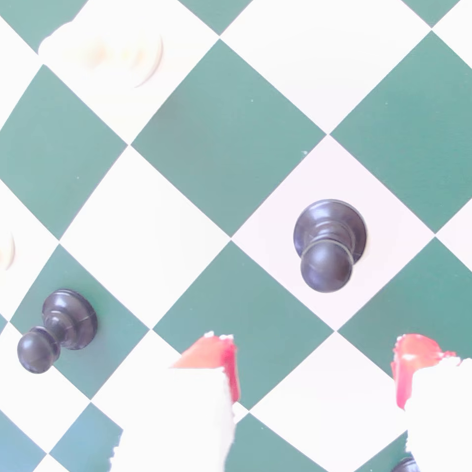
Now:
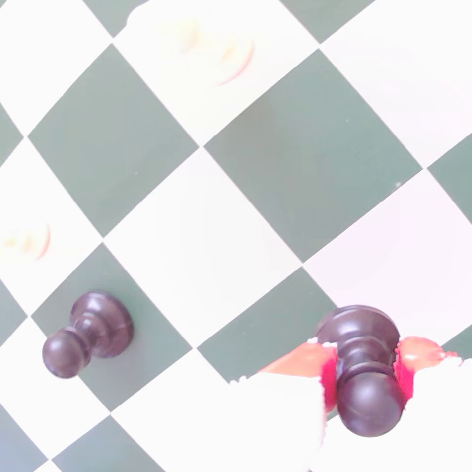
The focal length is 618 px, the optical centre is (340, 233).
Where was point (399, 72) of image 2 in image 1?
[292, 51]
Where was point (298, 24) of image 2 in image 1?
[197, 20]
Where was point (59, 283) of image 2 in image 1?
[28, 286]
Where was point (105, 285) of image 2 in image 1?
[68, 283]
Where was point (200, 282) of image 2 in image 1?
[146, 266]
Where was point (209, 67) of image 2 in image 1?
[122, 76]
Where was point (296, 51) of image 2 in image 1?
[199, 45]
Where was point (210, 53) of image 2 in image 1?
[117, 64]
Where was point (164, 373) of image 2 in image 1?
[129, 355]
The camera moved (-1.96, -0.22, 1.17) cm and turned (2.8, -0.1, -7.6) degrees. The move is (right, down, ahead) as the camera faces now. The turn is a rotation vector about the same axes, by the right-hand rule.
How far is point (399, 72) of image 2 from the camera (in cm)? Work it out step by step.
Match in image 1: (292, 51)
Lens distortion: too large to triangulate
Depth by eye ≈ 13.7 cm
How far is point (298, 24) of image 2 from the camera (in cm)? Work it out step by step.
Match in image 1: (197, 20)
Lens distortion: too large to triangulate
Depth by eye ≈ 13.6 cm
